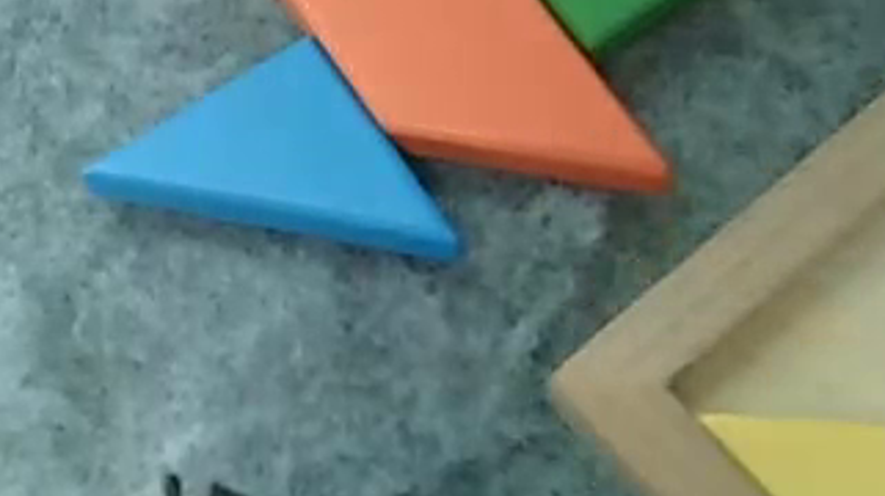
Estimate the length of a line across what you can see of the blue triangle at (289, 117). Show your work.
Actual size ~ 2.2 cm
Opposite edges: (268, 230), (304, 40)
Apparent size = sqrt((304 - 268)**2 + (230 - 40)**2) = 193 px
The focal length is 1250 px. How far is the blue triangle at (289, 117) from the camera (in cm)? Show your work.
Depth = focal length * actual size / apparent size = 1250 * 2.2 / 193 = 14.2 cm
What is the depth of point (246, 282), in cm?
14.3
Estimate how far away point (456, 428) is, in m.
0.139
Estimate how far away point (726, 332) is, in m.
0.137
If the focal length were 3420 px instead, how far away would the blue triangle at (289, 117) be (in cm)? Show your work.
Depth = focal length * actual size / apparent size = 3420 * 2.2 / 193 = 39.0 cm
